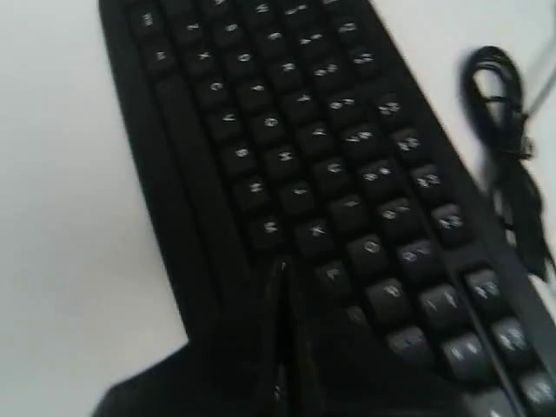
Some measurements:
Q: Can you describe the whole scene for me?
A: A black computer keyboard lies at an angle on a pale, whitish surface. A bundled black cable sits beside it on the right, and a dark, blurry shape, likely the gripper, covers part of the view at the bottom.
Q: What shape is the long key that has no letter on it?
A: It is a long, narrow bar.
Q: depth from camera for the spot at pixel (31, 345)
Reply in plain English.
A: Around 20.4 cm.
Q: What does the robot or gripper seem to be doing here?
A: Possibly reaching toward a keyboard
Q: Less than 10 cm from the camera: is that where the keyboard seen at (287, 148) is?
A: nope
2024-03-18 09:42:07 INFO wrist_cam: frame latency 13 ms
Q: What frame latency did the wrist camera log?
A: 13 ms
